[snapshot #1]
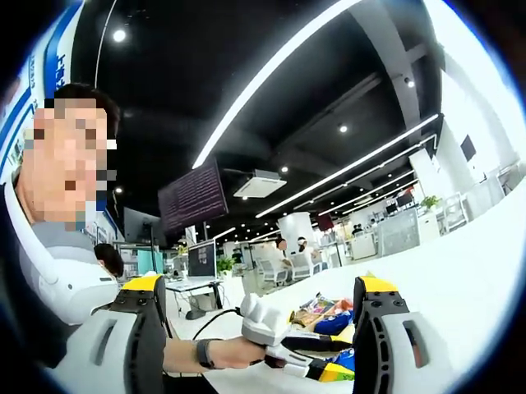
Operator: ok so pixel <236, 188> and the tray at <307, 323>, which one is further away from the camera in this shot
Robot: Comparing the tray at <307, 323> and pixel <236, 188>, the more distant object is pixel <236, 188>.
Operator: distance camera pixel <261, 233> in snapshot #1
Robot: The camera sees pixel <261, 233> in snapshot #1 at a depth of 5.50 meters.
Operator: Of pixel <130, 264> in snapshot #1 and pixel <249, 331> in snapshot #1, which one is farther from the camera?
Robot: Comparing pixel <249, 331> in snapshot #1 with pixel <130, 264> in snapshot #1, the object at greater depth is pixel <130, 264> in snapshot #1.
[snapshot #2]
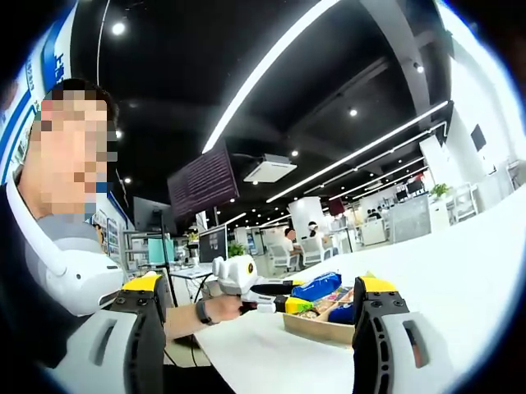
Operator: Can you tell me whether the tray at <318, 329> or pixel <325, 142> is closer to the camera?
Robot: In the comparison between the tray at <318, 329> and pixel <325, 142>, the closer to the camera is the tray at <318, 329>.
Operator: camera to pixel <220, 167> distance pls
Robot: Measured from the camera, pixel <220, 167> is 1.01 meters away.
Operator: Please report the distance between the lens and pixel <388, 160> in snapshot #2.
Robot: The camera sees pixel <388, 160> in snapshot #2 at a depth of 4.66 meters.
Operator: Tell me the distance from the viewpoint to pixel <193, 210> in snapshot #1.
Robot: The camera is separated from pixel <193, 210> in snapshot #1 by 1.06 meters.
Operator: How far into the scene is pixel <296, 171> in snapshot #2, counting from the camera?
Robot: The range from the camera to pixel <296, 171> in snapshot #2 is 4.66 meters.
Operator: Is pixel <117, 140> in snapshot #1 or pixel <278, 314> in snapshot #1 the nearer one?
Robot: Weighing pixel <117, 140> in snapshot #1 against pixel <278, 314> in snapshot #1 for camera distance, the nearer is pixel <278, 314> in snapshot #1.
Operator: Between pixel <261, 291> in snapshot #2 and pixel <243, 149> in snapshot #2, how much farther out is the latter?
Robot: The camera's distance to pixel <243, 149> in snapshot #2 is greater than its distance to pixel <261, 291> in snapshot #2 by 3.13 meters.
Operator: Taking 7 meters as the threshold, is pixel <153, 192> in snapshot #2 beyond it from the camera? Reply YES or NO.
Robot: NO.
